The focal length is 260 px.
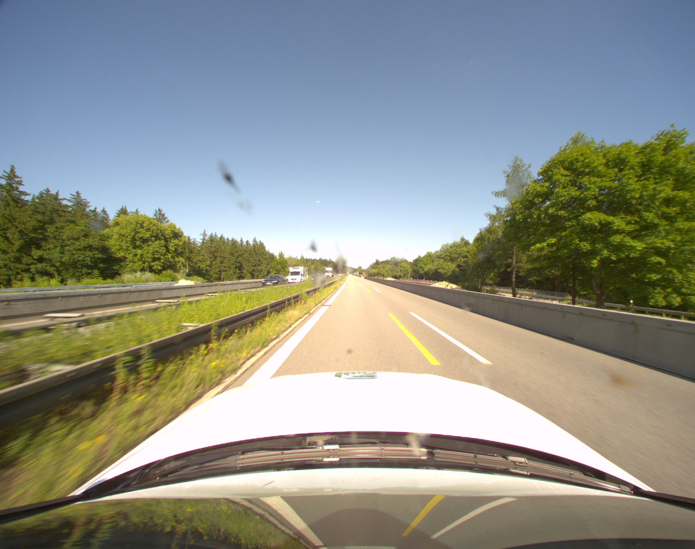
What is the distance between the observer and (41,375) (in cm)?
225

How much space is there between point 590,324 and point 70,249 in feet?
232

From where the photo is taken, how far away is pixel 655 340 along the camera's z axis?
163 inches

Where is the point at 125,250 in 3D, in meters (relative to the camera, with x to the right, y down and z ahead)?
(-46.38, -4.52, 53.18)

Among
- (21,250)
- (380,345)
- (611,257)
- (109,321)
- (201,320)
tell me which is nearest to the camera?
(109,321)

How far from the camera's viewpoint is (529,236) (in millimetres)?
15724

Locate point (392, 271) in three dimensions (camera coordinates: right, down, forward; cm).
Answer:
(1143, -28, 7428)

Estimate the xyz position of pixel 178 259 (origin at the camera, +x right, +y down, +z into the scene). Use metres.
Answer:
(-42.01, -3.17, 62.89)

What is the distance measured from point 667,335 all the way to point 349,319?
7.06 m

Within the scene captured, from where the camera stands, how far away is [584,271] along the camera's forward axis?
48.4ft

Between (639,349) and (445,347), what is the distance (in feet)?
10.1

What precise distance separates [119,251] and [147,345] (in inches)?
2664

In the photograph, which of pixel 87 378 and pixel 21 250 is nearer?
pixel 87 378

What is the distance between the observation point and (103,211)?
74.5 m

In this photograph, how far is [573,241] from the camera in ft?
36.1

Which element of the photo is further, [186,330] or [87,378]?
[186,330]

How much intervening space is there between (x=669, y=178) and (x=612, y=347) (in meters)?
11.3

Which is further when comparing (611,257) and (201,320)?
(611,257)

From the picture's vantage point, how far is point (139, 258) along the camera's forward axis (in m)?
54.7

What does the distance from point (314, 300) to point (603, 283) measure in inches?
579

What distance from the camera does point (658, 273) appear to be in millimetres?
9885

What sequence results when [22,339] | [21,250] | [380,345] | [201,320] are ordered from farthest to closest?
[21,250], [380,345], [201,320], [22,339]

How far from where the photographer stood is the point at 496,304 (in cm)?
878
